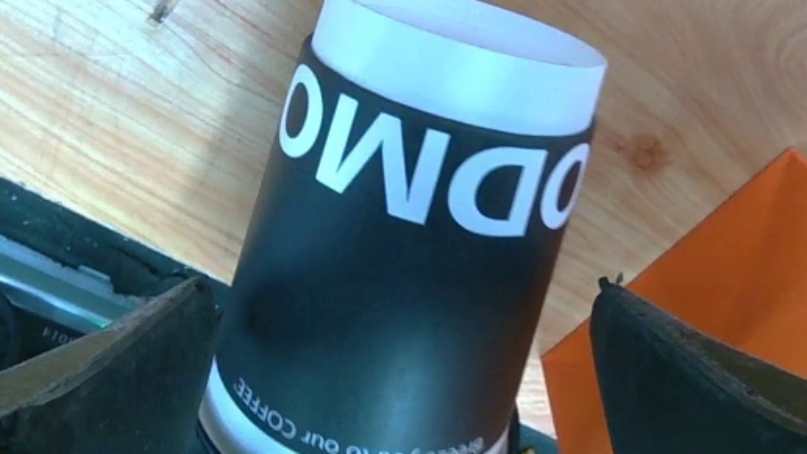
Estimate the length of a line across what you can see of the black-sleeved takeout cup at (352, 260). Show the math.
True size ≈ 6.5 cm
Edge pixels: (248, 233), (540, 311)
Size in the image = √((540 − 248)² + (311 − 233)²) = 302 px
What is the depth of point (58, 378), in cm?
8.8
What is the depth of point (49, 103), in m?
0.186
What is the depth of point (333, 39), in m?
0.125
